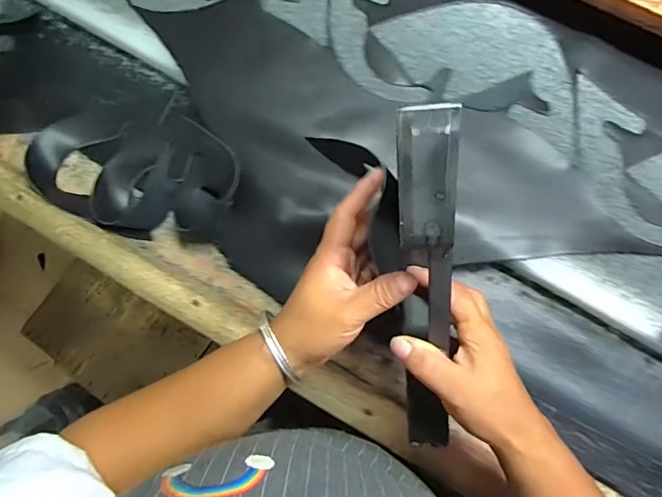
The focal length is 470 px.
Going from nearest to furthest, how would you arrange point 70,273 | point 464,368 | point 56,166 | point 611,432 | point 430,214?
point 430,214 → point 464,368 → point 611,432 → point 56,166 → point 70,273

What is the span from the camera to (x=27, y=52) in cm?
59.1

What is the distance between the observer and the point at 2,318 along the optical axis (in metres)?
1.52

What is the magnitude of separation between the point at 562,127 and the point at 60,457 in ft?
1.80

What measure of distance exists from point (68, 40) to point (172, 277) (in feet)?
1.19

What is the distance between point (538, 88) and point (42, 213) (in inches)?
21.83

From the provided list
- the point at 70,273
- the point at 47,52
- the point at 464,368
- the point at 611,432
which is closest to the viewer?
the point at 464,368

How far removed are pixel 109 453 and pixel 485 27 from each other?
562mm

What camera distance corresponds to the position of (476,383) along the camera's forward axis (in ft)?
1.08

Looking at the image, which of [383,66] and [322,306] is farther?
[383,66]

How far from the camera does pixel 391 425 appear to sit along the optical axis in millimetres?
450

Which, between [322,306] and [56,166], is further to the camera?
[56,166]

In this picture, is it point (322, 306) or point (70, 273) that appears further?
point (70, 273)

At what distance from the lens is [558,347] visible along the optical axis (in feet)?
1.61

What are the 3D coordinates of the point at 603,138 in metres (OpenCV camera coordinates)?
(0.296, -0.120, 0.510)

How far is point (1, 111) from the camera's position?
572 millimetres

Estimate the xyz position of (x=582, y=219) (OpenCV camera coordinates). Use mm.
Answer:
(262, -30, 490)

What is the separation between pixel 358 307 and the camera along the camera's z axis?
335 millimetres

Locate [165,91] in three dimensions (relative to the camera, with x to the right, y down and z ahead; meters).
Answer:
(-0.204, -0.193, 0.579)

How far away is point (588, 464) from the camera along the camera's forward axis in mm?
464

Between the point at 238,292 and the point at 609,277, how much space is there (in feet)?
1.28

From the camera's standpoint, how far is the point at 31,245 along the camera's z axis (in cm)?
151.1

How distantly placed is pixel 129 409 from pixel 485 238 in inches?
14.56
